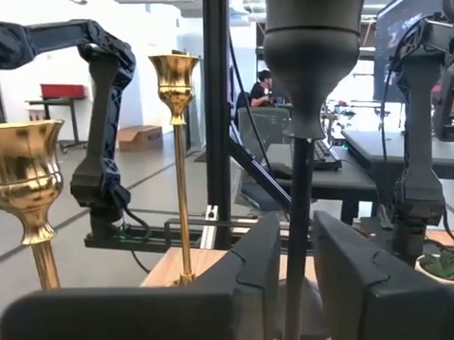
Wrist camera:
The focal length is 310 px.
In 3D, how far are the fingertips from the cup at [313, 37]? Roughly 6.1 cm.
